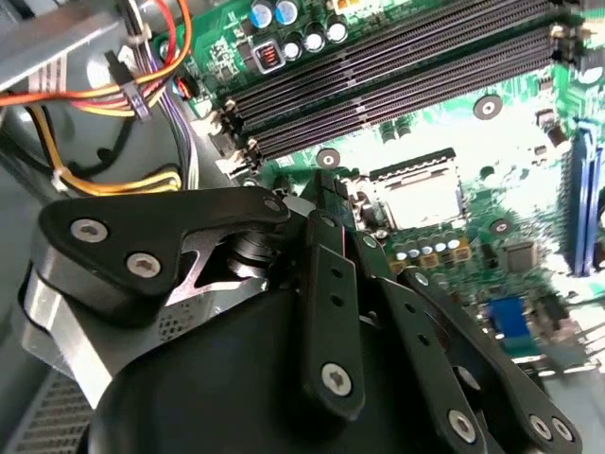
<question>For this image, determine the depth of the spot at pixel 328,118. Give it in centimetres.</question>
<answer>16.7 centimetres or so.</answer>
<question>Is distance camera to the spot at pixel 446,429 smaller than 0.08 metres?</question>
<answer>Yes</answer>
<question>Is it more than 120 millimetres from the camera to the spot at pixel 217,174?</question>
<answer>Yes</answer>
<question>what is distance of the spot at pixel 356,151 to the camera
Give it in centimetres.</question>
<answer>18.4 centimetres.</answer>
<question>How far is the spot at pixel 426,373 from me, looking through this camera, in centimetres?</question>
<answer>Close to 7.5 centimetres.</answer>
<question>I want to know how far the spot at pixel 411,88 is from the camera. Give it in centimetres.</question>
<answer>Looks like 15.5 centimetres.</answer>
